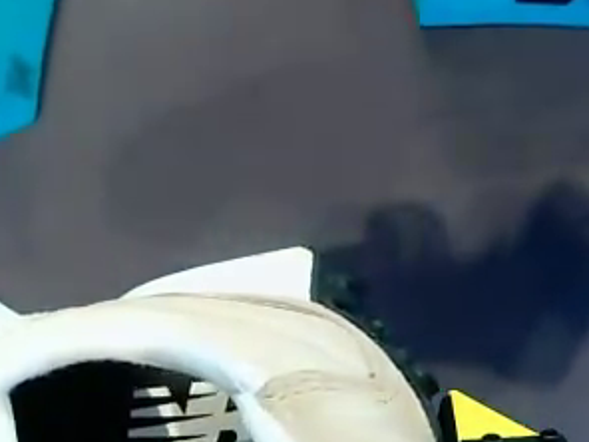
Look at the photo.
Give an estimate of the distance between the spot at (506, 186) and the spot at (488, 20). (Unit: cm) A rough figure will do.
Approx. 16 centimeters.
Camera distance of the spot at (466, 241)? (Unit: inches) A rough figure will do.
Approx. 13 inches.
